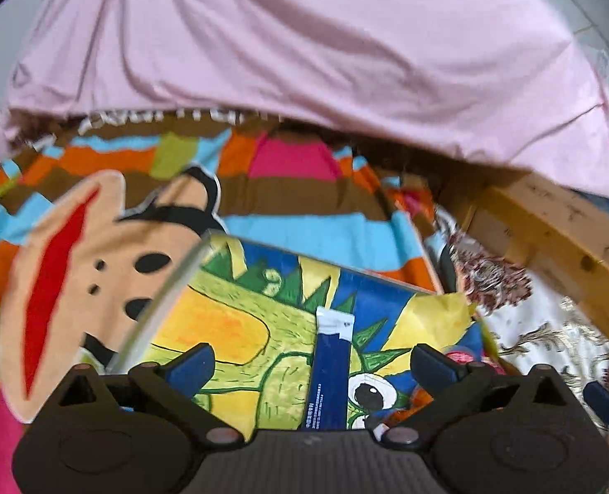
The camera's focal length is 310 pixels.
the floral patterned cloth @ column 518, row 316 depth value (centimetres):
34.9
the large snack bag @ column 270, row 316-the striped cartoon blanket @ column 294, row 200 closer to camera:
large snack bag
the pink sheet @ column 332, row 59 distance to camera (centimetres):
47.5
